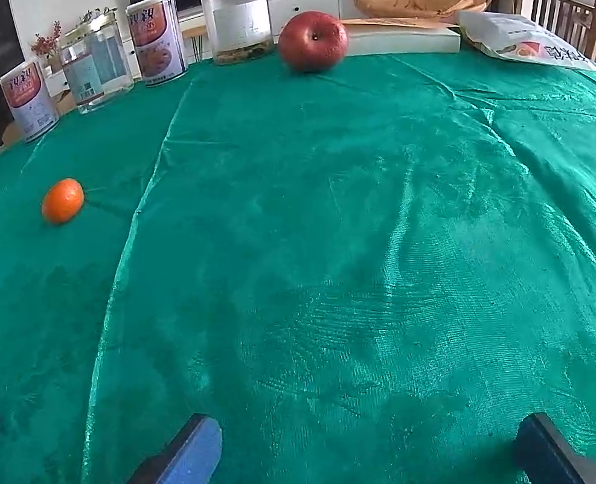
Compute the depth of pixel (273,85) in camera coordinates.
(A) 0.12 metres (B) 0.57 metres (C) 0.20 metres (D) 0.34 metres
D

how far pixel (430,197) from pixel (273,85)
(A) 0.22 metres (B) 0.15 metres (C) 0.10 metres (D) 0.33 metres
A

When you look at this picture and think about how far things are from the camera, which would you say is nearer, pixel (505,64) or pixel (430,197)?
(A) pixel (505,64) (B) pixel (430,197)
B

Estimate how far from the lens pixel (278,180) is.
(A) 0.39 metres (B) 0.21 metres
B

